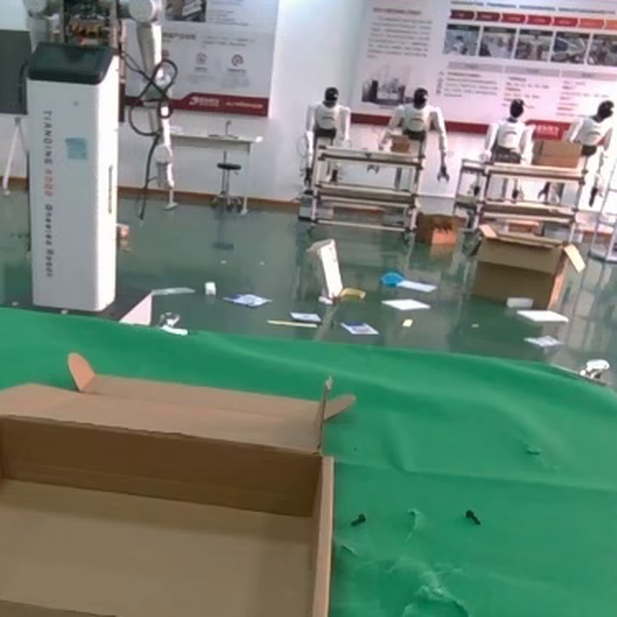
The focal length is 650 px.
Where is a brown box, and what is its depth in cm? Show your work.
Location: (520, 264)
Edge pixels: (478, 260), (563, 277)
Size in the image = sqrt((563 - 478)**2 + (277 - 260)**2) = 87 px
True size ~ 53.3 cm
Distance = focal length * true size / size in the image = 650 * 53.3 / 87 = 398.2 cm
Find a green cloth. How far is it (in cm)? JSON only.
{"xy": [612, 558], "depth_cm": 45.3}
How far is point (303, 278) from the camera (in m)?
4.482
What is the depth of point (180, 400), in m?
0.633
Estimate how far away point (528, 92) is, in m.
6.123
